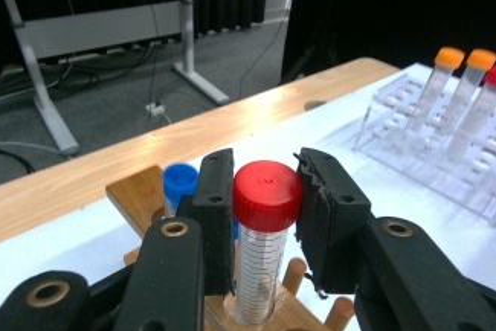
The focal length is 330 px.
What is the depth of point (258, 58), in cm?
215.7
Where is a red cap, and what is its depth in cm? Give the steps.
Location: (267, 185)
Edge pixels: (267, 160), (267, 232)
Apparent span = 232 - 160 = 72 px
True span ≈ 1.9 cm
Depth = focal length · true span / apparent span = 330 · 1.9 / 72 = 8.7 cm
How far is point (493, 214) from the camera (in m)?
0.31
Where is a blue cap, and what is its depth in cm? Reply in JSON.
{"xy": [179, 173], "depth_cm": 15.3}
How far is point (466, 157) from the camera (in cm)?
30.4
